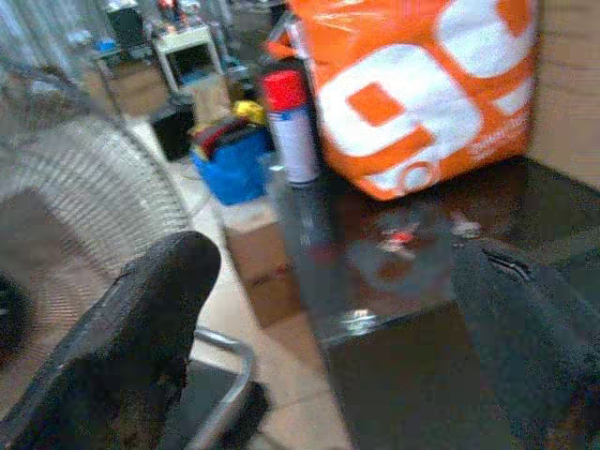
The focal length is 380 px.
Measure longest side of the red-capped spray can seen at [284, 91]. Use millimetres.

200 millimetres

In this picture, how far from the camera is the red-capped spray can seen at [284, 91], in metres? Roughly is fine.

0.61 metres

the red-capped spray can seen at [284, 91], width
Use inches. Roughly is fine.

3 inches

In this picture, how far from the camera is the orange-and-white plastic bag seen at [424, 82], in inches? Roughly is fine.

20 inches

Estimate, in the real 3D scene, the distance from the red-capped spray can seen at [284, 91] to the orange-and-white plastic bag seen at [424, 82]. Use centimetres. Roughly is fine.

22 centimetres

